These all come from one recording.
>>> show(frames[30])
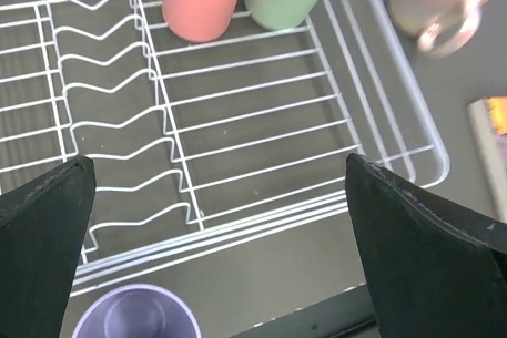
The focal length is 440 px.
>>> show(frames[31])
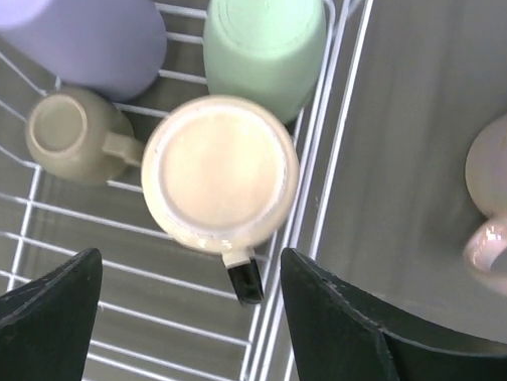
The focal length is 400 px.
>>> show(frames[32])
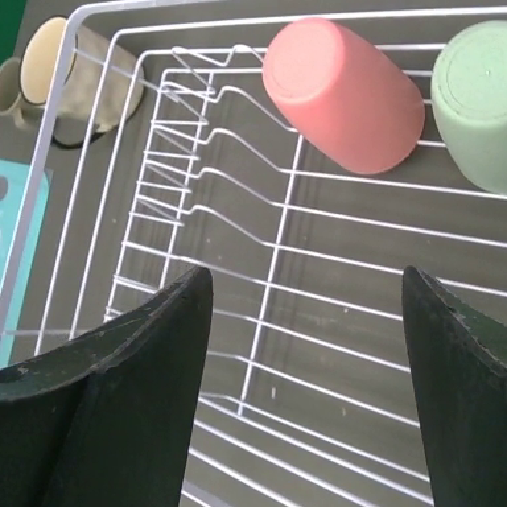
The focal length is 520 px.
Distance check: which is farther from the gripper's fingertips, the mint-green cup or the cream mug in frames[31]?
the cream mug
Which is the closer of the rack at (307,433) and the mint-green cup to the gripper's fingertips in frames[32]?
the mint-green cup
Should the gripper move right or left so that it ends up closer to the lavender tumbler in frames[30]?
left
